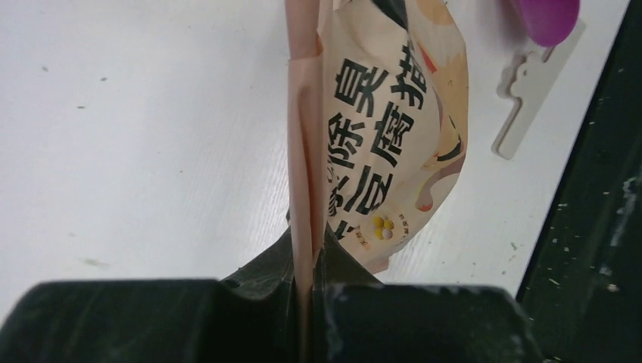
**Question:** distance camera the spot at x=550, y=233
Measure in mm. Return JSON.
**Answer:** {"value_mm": 332}

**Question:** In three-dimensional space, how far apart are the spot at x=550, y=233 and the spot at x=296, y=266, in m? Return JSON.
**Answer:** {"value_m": 0.340}

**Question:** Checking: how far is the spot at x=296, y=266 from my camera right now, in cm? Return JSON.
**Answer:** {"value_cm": 9.1}

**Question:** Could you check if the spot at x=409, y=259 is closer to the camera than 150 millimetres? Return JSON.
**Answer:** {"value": false}

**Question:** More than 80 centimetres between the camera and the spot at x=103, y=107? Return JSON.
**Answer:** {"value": false}

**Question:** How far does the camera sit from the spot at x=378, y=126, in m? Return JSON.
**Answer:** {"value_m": 0.157}

